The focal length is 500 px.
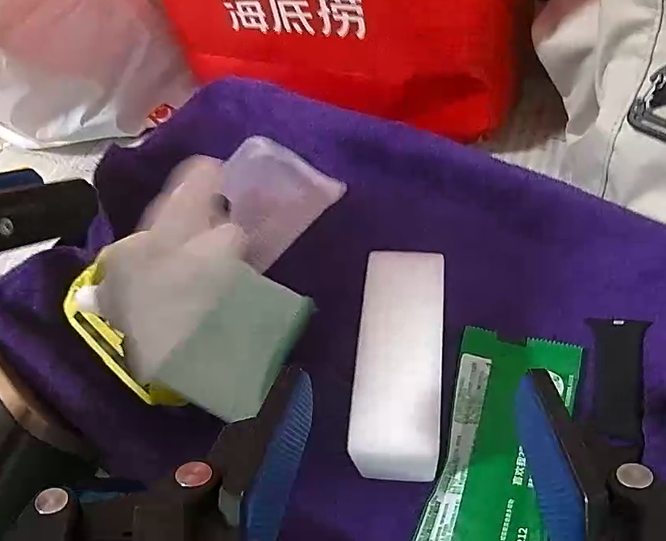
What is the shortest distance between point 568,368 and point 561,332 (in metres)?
0.020

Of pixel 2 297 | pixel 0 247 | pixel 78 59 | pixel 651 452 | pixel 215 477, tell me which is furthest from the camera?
pixel 78 59

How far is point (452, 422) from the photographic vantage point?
0.197 metres

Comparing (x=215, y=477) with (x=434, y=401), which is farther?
(x=434, y=401)

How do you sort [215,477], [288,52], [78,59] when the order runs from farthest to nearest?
1. [78,59]
2. [288,52]
3. [215,477]

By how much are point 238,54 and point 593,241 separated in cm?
24.3

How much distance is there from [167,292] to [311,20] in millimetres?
161

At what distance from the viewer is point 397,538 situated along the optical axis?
0.177m

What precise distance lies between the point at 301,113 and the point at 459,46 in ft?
0.350

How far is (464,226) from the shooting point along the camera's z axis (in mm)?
248

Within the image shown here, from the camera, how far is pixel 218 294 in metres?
0.212

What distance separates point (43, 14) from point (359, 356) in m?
0.310

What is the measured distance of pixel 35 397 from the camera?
197 mm

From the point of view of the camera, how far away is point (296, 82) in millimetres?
296

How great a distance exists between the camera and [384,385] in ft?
0.535

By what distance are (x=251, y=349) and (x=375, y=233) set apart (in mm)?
91

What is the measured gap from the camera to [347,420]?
0.211m

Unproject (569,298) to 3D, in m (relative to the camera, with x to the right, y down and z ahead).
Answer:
(0.112, 0.014, 0.217)

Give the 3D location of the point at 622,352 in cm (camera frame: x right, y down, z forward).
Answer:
(13.0, 3.9, 19.6)

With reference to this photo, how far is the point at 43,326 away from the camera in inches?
9.70

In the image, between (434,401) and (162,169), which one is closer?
(434,401)

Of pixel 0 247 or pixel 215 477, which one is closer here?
pixel 215 477

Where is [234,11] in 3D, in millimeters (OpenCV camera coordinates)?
(-65, -154, 268)
